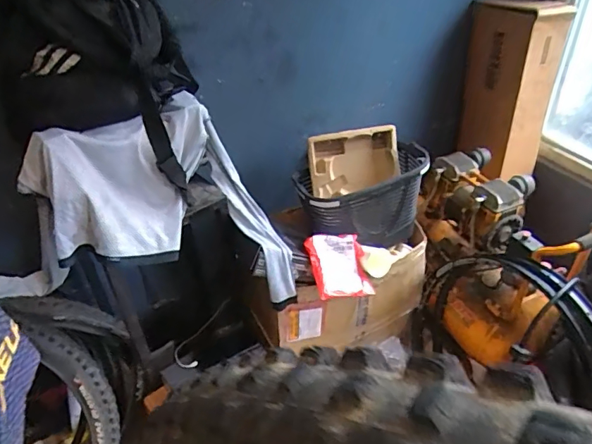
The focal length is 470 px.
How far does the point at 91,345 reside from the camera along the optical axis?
48.45 inches

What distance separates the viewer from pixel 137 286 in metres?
1.323

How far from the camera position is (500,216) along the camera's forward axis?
1.261 m

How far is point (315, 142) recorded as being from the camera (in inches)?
48.22

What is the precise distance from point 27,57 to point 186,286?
2.633 feet

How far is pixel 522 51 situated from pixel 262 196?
87.5cm

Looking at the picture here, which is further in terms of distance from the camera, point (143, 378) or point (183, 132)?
point (143, 378)

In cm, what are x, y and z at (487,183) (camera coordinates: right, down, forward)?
(52.5, -10.5, 129.3)

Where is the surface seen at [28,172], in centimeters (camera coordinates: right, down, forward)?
(-49.0, -9.1, 87.1)

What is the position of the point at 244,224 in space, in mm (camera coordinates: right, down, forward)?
(-117, 6, 1072)

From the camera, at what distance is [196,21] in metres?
1.098

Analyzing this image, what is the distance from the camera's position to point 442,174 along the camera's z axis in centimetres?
138.0

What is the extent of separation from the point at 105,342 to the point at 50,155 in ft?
1.909

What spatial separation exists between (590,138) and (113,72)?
67.49 inches

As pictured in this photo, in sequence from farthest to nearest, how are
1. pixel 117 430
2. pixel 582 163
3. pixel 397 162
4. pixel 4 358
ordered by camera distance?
pixel 582 163, pixel 397 162, pixel 117 430, pixel 4 358

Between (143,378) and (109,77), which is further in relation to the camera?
(143,378)

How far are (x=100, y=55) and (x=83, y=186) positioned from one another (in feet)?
0.777

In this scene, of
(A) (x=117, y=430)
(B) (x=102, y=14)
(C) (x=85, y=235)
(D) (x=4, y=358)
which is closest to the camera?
(D) (x=4, y=358)

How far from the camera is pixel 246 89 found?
1.247m

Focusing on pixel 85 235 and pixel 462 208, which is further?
pixel 462 208

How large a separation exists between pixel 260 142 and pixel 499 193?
0.676 metres

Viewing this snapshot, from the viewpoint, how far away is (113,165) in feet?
3.000

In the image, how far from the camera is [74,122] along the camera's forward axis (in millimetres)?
874
